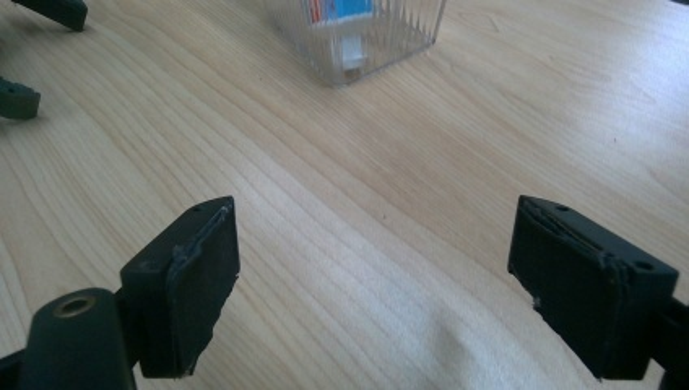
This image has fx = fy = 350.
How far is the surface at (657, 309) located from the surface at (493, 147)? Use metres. about 0.133 metres
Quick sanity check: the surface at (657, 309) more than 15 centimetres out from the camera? no
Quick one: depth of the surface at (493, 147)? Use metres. about 0.186 metres
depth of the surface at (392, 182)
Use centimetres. about 17.7 centimetres
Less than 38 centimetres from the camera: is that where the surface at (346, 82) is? yes
